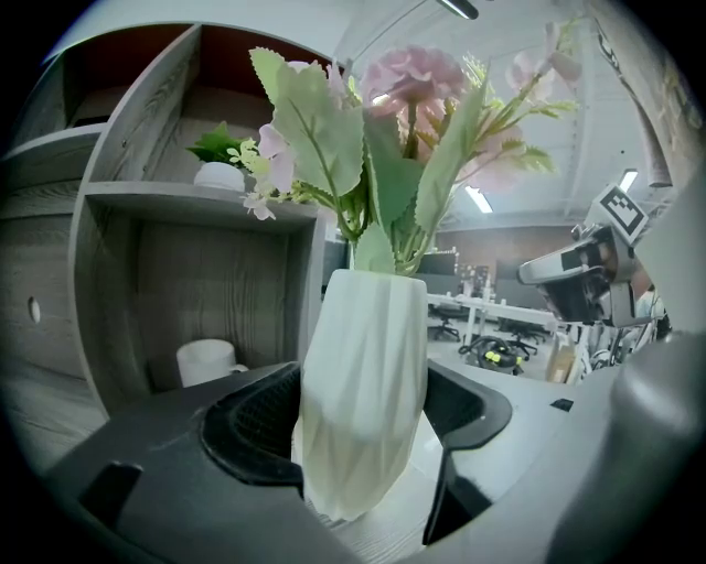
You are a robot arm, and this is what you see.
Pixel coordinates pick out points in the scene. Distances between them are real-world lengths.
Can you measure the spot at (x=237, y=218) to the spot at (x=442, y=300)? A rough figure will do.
About 221 centimetres.
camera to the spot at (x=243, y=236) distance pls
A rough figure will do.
About 23 centimetres.
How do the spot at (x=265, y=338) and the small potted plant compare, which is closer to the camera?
The small potted plant.
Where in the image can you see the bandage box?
Not visible.
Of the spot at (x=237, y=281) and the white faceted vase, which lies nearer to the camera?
The white faceted vase.
